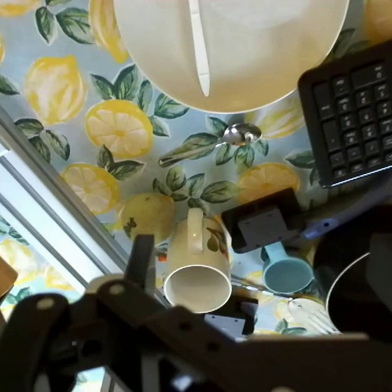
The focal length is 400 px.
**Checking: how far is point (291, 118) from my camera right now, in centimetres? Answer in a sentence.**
In this image, the depth of point (291, 118) is roughly 46.3 cm.

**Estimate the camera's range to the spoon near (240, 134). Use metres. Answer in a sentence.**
The distance from the camera to the spoon near (240, 134) is 0.451 m.

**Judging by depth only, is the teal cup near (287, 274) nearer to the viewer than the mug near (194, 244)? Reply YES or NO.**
NO

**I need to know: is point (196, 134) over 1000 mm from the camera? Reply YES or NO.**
NO

